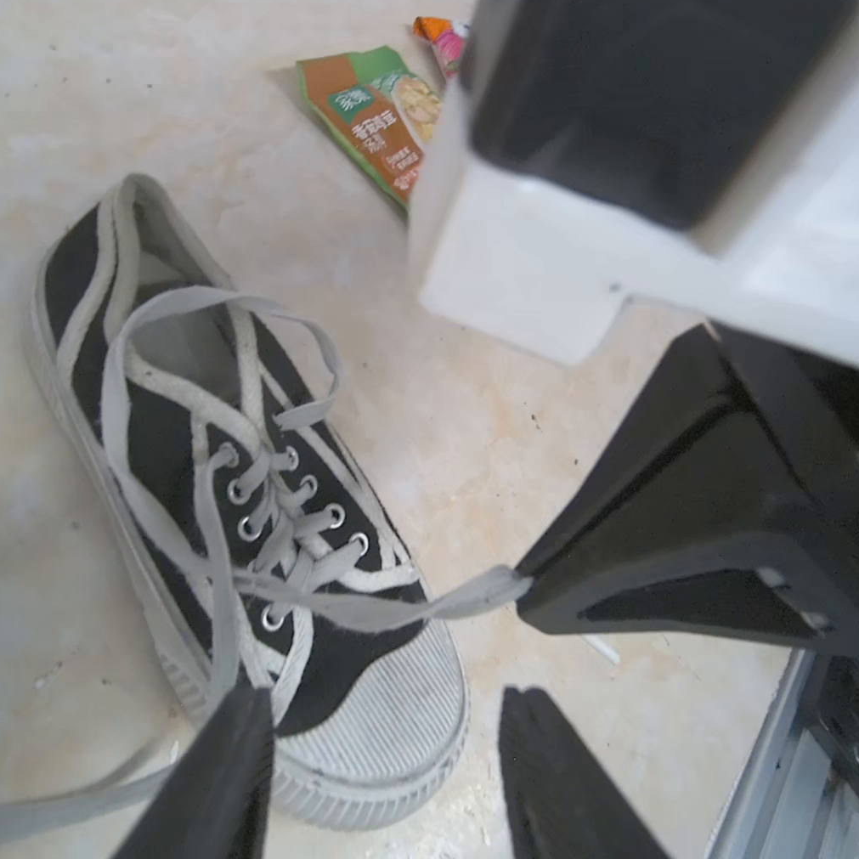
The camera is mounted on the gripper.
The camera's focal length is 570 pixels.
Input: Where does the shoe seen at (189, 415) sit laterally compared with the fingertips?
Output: Left: 6.1 centimeters.
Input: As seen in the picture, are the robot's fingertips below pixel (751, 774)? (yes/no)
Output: No.
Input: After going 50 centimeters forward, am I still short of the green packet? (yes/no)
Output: No.
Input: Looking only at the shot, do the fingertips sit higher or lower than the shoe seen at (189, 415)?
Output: Lower.
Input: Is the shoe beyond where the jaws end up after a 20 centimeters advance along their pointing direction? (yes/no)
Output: No.
